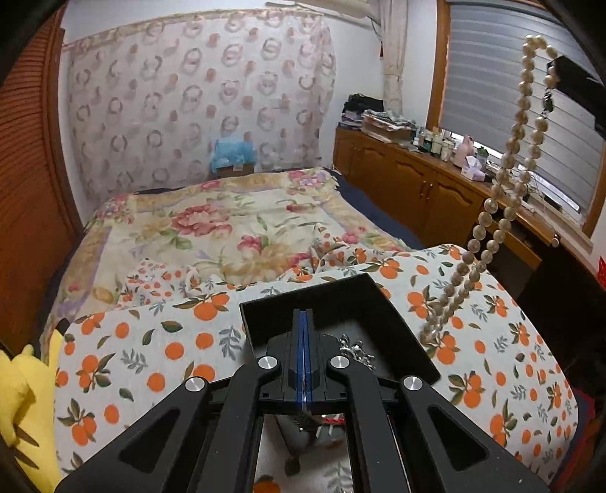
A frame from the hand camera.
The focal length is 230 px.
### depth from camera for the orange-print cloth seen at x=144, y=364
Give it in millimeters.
179 millimeters.

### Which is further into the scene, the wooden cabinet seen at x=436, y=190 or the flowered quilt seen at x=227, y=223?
The wooden cabinet.

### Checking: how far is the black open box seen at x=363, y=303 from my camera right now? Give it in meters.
0.234 meters.

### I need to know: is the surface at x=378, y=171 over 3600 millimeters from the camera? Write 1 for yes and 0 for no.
0

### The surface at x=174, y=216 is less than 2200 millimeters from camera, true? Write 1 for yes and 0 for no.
1

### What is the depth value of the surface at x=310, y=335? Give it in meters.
0.096 meters.

